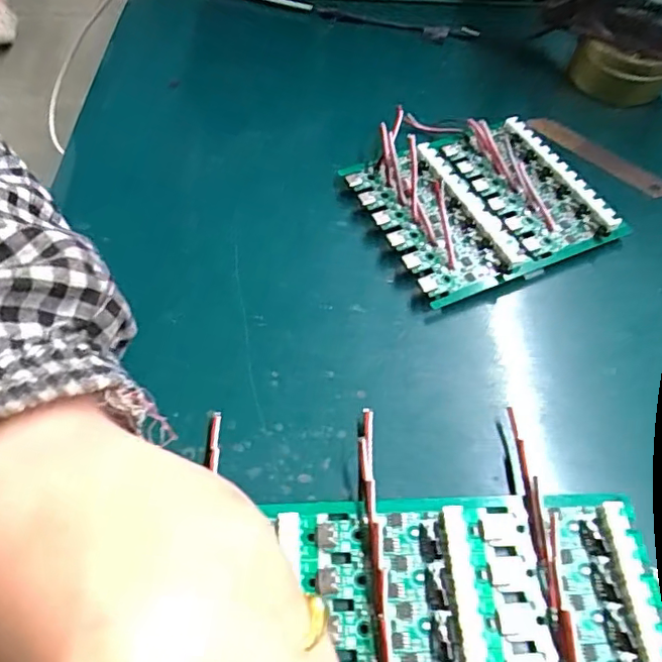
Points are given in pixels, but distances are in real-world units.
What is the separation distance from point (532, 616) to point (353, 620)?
64mm

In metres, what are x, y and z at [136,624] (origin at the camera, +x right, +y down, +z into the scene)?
(-0.041, 0.062, 0.122)

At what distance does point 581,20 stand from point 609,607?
1.082 ft

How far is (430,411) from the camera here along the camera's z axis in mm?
254

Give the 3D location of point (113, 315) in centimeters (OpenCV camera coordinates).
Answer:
(-7.9, -0.6, 20.7)

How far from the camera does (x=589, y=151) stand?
1.134 ft

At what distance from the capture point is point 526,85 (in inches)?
15.66

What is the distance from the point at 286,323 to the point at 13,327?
4.87 inches

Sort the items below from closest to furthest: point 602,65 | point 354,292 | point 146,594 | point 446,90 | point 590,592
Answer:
point 146,594
point 590,592
point 354,292
point 602,65
point 446,90

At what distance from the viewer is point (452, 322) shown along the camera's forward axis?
0.285m

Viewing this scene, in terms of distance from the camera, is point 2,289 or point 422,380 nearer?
point 2,289

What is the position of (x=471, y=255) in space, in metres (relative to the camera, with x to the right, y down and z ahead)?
(0.071, -0.038, 0.290)

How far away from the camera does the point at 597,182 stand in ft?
1.035

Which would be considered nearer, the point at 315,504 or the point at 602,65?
the point at 315,504

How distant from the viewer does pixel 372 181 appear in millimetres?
318

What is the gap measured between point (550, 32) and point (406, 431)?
289 mm

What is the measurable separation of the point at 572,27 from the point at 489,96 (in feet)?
0.220

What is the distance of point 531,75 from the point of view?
1.290 ft

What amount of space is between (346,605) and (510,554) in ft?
0.212

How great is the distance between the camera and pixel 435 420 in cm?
25.1

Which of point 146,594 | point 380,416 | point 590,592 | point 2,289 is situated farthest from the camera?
point 380,416

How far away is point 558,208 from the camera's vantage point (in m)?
0.308

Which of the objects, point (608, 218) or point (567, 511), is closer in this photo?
point (567, 511)
